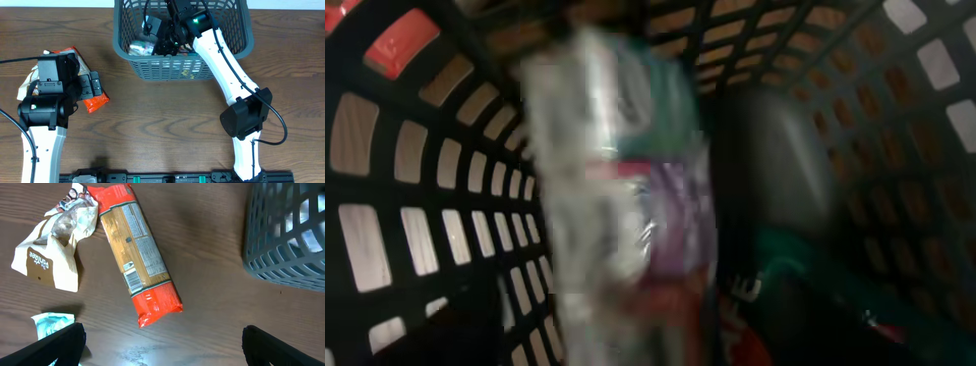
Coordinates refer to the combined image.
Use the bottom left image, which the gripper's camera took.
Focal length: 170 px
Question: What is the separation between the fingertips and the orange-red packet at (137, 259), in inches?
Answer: 9.3 inches.

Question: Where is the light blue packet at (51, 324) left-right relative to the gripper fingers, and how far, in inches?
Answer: 7.6 inches to the left.

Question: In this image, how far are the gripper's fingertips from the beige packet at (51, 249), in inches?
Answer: 11.6 inches.

